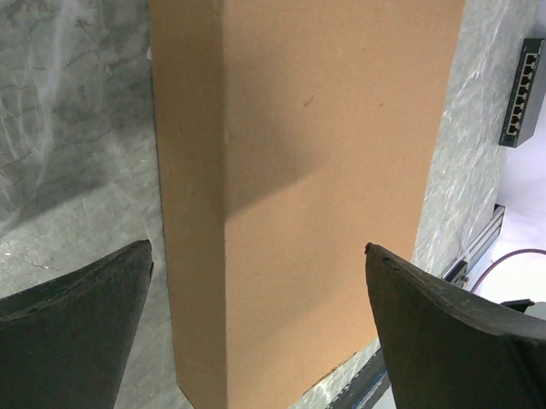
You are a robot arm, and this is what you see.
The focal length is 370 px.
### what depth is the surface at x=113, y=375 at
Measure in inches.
4.5 in

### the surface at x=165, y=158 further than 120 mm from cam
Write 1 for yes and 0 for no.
1

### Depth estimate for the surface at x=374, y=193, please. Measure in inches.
8.8 in

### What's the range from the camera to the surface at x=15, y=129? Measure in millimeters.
144 mm

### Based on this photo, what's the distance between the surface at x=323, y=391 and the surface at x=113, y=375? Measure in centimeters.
36.0 cm

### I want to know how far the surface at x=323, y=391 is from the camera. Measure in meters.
0.417 m

